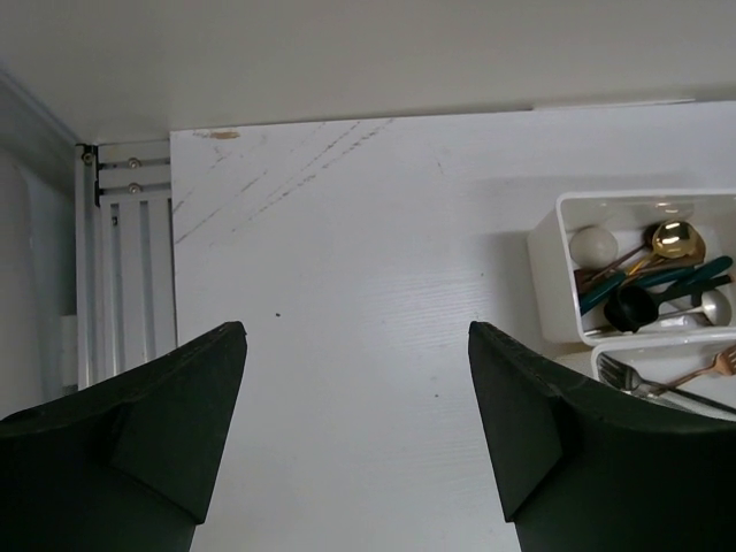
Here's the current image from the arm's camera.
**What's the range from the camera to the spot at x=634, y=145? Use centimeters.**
54.6 cm

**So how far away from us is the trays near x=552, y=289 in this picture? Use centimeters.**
44.0 cm

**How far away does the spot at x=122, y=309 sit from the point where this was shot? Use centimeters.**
45.6 cm

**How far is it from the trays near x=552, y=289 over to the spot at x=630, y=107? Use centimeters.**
29.3 cm

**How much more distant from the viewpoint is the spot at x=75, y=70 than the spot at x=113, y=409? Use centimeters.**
30.5 cm

